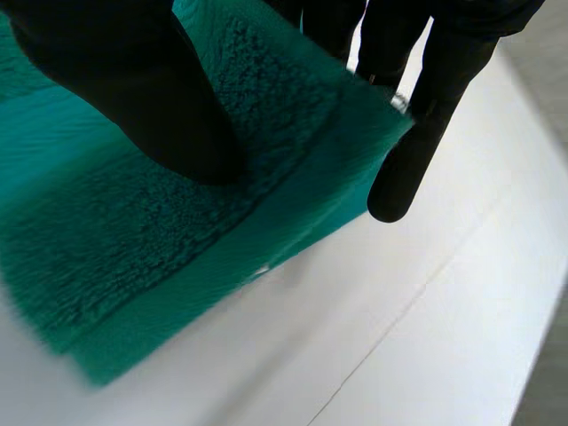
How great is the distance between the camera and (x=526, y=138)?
49.0 cm

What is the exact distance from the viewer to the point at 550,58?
49.3 cm

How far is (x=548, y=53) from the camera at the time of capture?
1.620 feet

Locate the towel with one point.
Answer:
(178, 231)

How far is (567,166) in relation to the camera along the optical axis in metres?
0.528

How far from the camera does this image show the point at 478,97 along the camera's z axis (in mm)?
461

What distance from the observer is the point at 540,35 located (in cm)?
49.1

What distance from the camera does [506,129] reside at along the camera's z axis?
468 mm

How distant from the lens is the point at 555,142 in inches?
20.80
